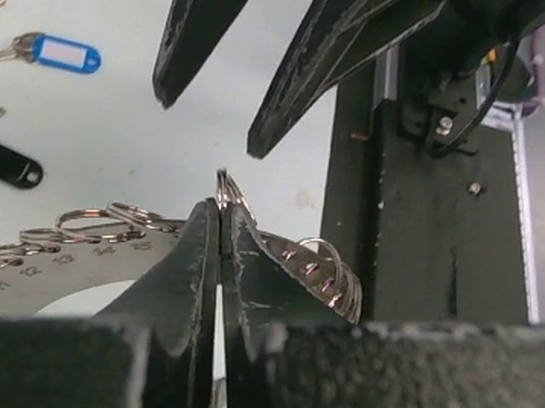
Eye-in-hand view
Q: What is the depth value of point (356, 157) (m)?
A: 0.470
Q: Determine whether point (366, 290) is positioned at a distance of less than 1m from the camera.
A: yes
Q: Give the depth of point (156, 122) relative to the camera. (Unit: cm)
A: 41.1
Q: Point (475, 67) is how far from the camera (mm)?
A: 506
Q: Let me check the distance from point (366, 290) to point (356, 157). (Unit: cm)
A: 10.8
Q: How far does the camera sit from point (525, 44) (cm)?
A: 57.8
